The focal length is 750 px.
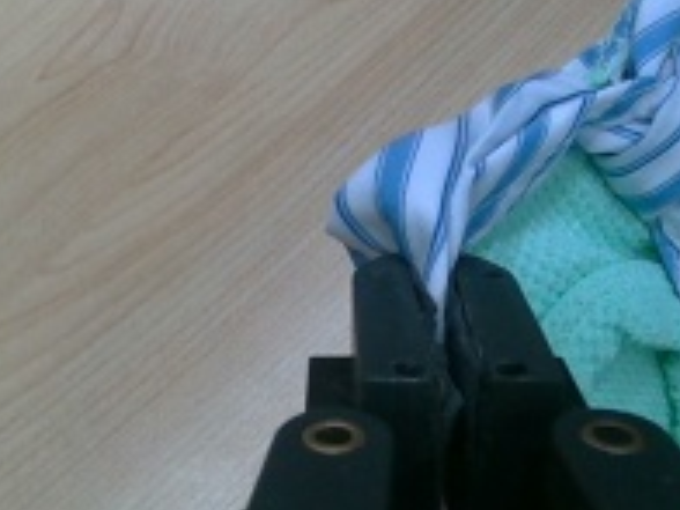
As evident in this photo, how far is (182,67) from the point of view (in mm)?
223

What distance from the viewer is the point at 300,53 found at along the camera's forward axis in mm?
224

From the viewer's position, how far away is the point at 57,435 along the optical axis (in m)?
0.183

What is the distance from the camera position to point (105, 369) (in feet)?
0.619

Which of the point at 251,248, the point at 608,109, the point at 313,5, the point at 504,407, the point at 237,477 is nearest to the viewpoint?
the point at 504,407

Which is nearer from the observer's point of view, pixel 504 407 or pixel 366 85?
pixel 504 407

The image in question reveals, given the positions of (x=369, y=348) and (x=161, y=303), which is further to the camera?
(x=161, y=303)

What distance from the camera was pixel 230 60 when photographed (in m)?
0.223

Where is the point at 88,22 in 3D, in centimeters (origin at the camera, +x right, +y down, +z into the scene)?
(-7.6, -7.1, 23.0)

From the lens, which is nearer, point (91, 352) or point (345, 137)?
point (91, 352)

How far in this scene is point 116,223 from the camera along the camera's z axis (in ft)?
0.669

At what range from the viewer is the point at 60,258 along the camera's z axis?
20.1 centimetres

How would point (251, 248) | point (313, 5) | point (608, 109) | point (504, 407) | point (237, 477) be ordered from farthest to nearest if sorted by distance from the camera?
point (313, 5)
point (251, 248)
point (237, 477)
point (608, 109)
point (504, 407)

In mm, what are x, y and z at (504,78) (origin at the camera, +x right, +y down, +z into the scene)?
(48, -51, 219)

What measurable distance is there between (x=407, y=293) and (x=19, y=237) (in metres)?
0.147

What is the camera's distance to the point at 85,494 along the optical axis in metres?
0.177

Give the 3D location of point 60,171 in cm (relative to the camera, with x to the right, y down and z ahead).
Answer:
(-7.8, -2.3, 21.1)

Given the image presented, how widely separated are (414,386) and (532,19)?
0.590ft

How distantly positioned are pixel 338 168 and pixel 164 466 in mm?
91

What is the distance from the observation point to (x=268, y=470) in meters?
0.067

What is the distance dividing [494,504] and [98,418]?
0.436 ft

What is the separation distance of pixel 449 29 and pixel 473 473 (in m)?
0.176
